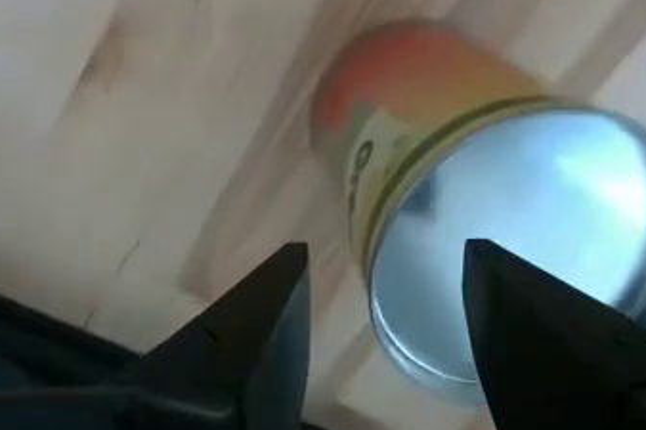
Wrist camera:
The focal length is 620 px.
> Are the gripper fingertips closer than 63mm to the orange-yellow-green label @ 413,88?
Yes.
